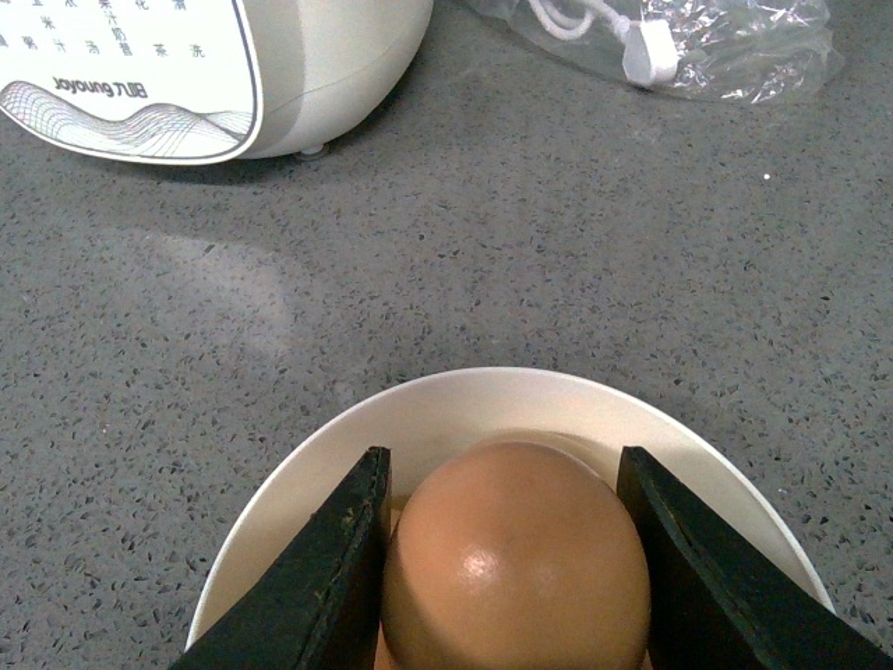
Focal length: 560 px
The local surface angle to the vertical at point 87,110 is 0 degrees.
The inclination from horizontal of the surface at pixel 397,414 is 54 degrees.
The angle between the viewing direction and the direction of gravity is 40 degrees.
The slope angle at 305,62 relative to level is 83 degrees.
